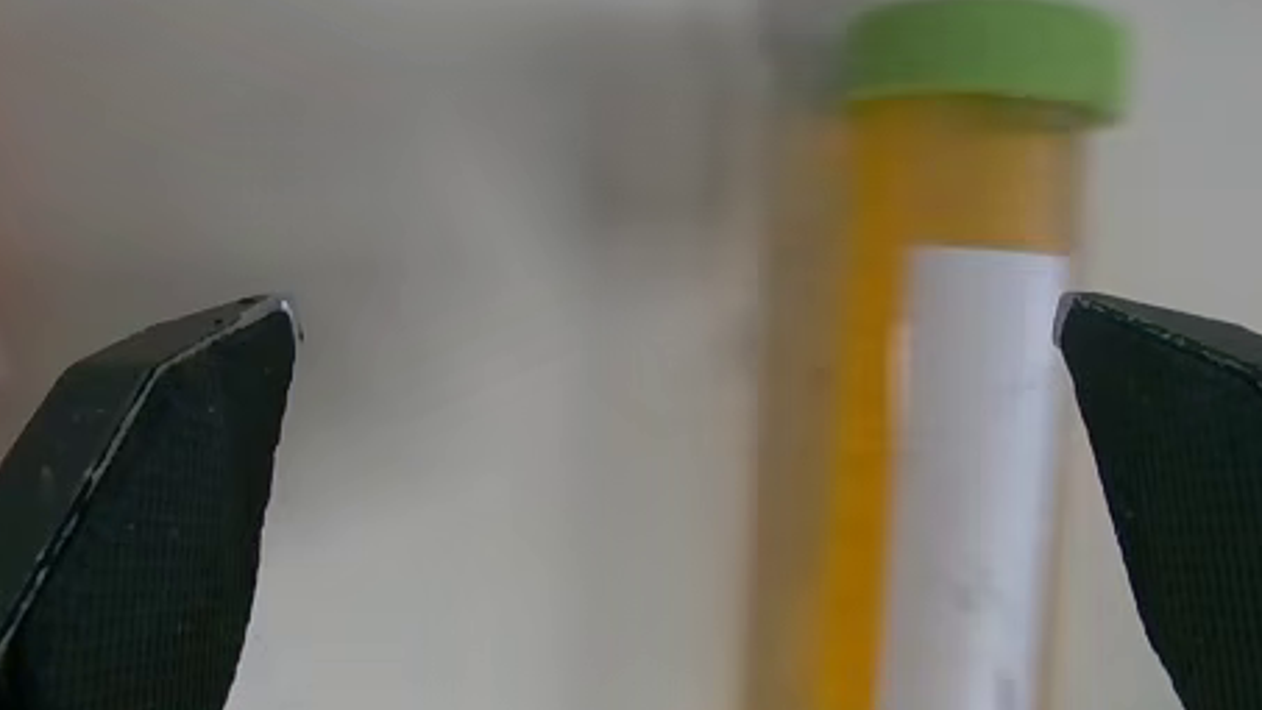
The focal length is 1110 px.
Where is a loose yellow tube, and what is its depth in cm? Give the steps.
Position in the image: (934, 458)
Opposite edges: (832, 441), (1054, 456)
Size in the image = √((1054 − 832)² + (456 − 441)²) = 223 px
True size ≈ 2.6 cm
Distance = focal length × true size ÷ size in the image = 1110 × 2.6 ÷ 223 = 12.9 cm
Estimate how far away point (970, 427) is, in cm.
12.7
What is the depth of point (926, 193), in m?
0.131
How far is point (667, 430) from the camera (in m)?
0.144
